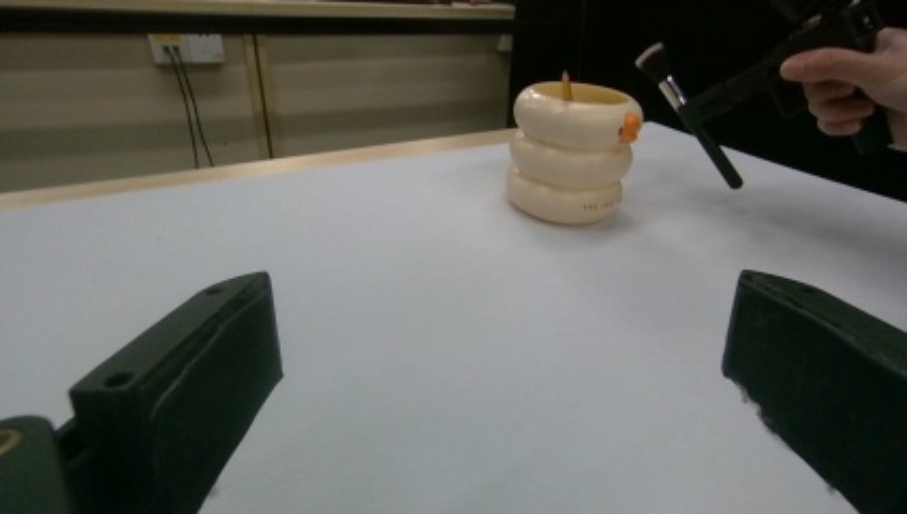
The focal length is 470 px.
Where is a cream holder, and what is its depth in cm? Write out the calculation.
Location: (572, 155)
Edges: (509, 146), (631, 160)
Apparent span = sqrt((631 - 509)^2 + (160 - 146)^2) = 123 px
Actual span: about 9.7 cm
Depth = focal length * actual span / apparent span = 470 * 9.7 / 123 = 37.1 cm
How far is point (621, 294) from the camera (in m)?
0.310
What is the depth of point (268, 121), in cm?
148.2
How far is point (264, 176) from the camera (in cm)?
43.2
